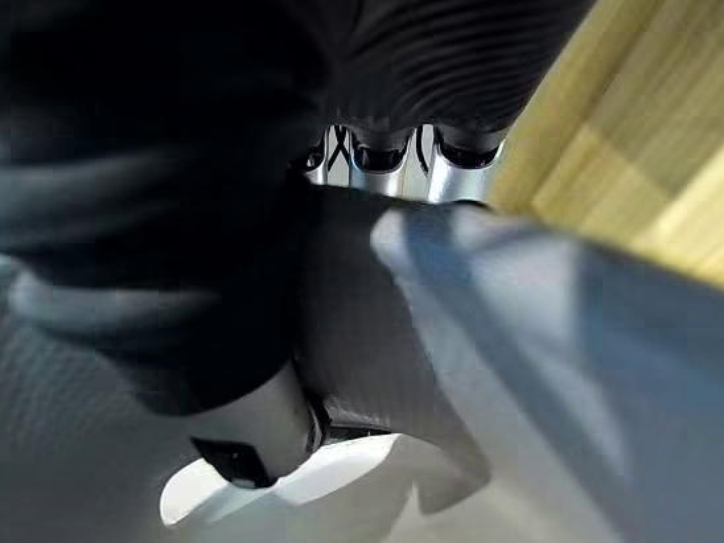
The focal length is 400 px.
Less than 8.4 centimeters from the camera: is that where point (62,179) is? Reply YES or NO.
YES
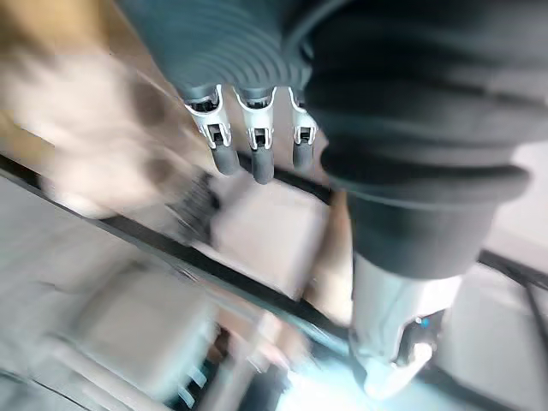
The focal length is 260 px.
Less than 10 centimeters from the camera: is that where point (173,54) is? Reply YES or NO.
YES
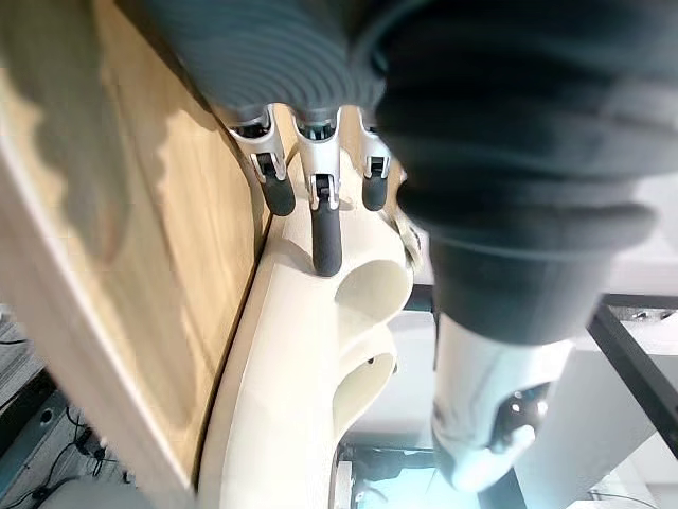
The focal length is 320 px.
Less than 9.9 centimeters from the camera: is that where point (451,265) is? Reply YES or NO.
YES
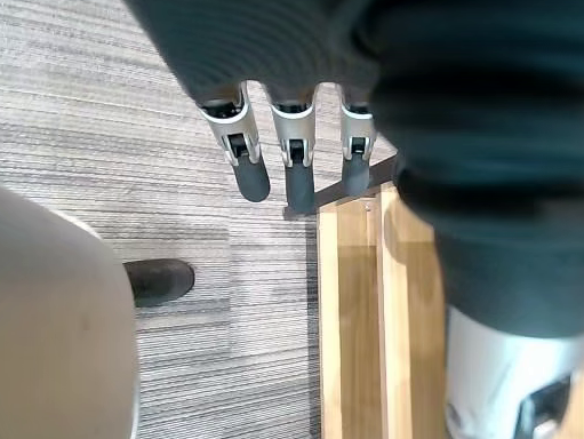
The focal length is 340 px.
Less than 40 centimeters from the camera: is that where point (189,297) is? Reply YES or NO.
NO
